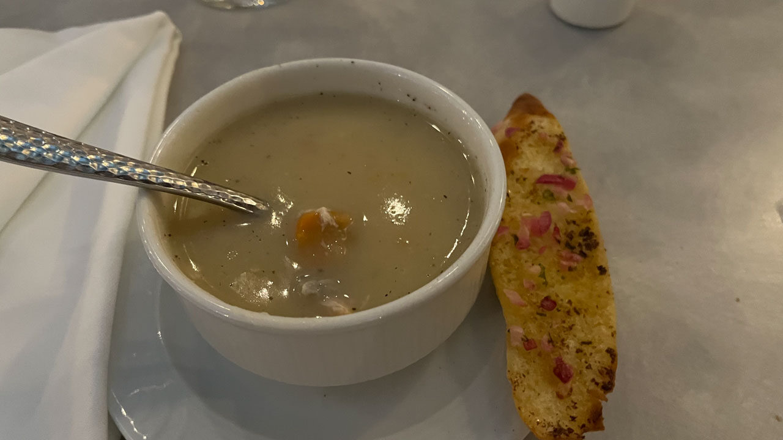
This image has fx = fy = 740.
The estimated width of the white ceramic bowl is 4.2 inches.
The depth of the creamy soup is 10.4 inches.
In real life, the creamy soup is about 4.3 inches long.
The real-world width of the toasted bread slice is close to 1.5 inches.
